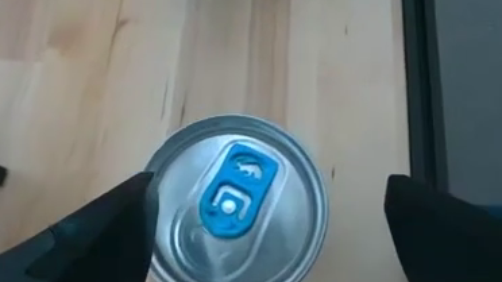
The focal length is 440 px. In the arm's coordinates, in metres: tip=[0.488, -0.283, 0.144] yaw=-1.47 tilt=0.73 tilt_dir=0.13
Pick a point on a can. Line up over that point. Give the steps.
Can: at (236, 208)
Going straight down, the gripper lands at: (272, 195)
Error right in the image: about -0.009 m
Error up in the image: about -0.004 m
Image right, in the arm's axes = (cos(yaw), sin(yaw)) = (cos(-1.47), sin(-1.47)) = (0.101, -0.995)
Image up, in the arm's axes = (-sin(yaw), cos(yaw)) = (0.995, 0.101)
Move = error right * image right + error up * image up = -0.009 * (0.101, -0.995) + (-0.004) * (0.995, 0.101) = (-0.005, 0.009) m
New position = tip + move = (0.488, -0.283) + (-0.005, 0.009) = (0.483, -0.274) m
Length of the move = sqrt((-0.005)^2 + 0.009^2) = 0.010 m
Lined up before the move (within 0.02 m)? 0.010 < 0.02, so yes
